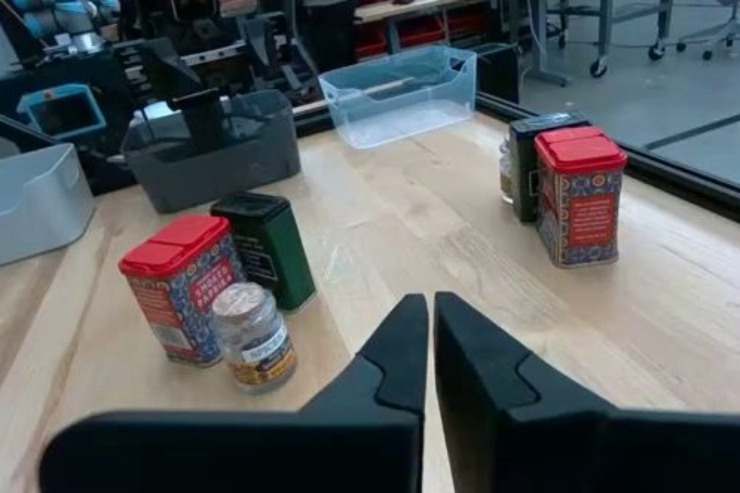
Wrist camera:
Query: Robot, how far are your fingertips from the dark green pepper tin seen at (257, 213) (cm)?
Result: The fingertips are 23.3 centimetres from the dark green pepper tin seen at (257, 213).
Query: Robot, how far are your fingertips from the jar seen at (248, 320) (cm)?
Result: The fingertips are 18.6 centimetres from the jar seen at (248, 320).
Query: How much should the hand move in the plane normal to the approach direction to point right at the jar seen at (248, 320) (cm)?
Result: Aligning the claw with the jar seen at (248, 320) in gripper coordinates takes 8.5 centimetres to the left and 8.8 centimetres down.
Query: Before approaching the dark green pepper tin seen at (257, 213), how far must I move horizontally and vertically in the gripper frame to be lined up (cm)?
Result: The alignment correction needed for the dark green pepper tin seen at (257, 213) in the gripper's frame is 9.3 centimetres to the left and 4.7 centimetres down.
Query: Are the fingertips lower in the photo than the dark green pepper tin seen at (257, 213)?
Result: Yes.
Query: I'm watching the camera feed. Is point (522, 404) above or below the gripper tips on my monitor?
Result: In the 2D image, point (522, 404) is below the gripper tips.
